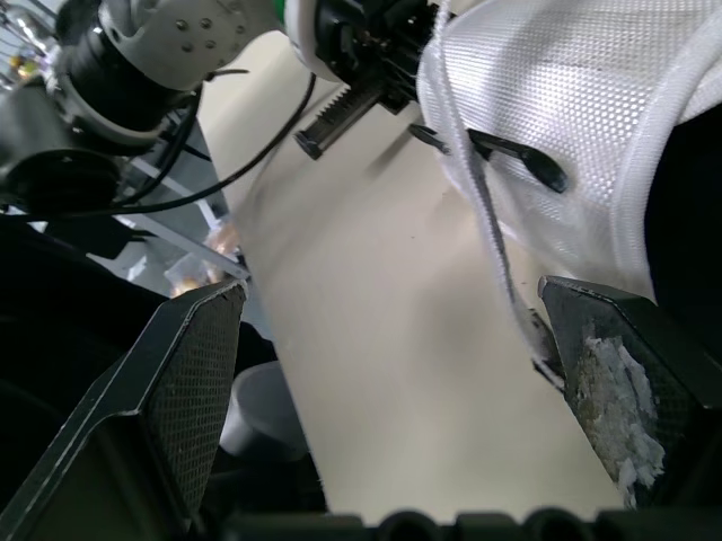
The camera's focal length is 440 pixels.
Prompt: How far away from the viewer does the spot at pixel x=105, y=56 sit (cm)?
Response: Depth: 23 centimetres.

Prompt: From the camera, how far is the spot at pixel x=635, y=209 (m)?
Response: It's about 0.10 metres away.

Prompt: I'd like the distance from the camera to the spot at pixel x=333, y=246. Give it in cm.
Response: Estimated at 24 centimetres.

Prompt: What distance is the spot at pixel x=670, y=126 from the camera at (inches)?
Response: Around 4 inches.

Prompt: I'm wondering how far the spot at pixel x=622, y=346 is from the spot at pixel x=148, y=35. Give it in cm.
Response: I get 25 centimetres.

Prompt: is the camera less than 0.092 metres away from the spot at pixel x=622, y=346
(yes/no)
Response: yes

